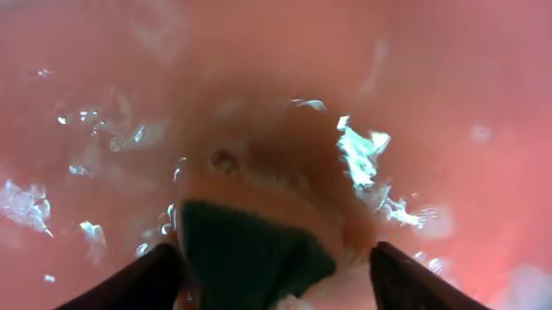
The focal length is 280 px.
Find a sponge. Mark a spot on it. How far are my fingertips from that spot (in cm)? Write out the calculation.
Where the fingertips would meet: pixel (274, 255), depth ≈ 9.5 cm
Sponge: pixel (254, 259), depth ≈ 8.2 cm
Ahead = object depth - fingertip depth = 8.2 - 9.5 = -1.3 cm
Right of the fingertips ≈ -0.6 cm
Down from the fingertips ≈ -0.3 cm
Straight-line distance = √(ahead² + right² + down²) = √((-1.3)² + (-0.6)² + (-0.3)²) = 1.5 cm
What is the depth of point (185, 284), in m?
0.089
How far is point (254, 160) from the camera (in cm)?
8.3
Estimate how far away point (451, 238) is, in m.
0.107
